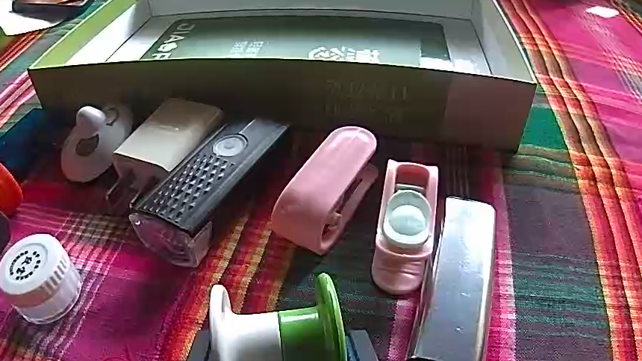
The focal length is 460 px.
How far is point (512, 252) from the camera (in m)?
0.146
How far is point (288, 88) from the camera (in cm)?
18.4
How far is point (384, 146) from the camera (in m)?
0.188
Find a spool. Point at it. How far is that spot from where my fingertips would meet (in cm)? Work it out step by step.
Where the fingertips would meet: at (280, 356), depth ≈ 12.9 cm
Spool: at (298, 340), depth ≈ 10.4 cm
Ahead = object depth − fingertip depth = 10.4 − 12.9 = -2.5 cm
Right of the fingertips ≈ 0.4 cm
Down from the fingertips ≈ -1.1 cm
Total distance = √(ahead² + right² + down²) = √((-2.5)² + 0.4² + (-1.1)²) = 2.8 cm
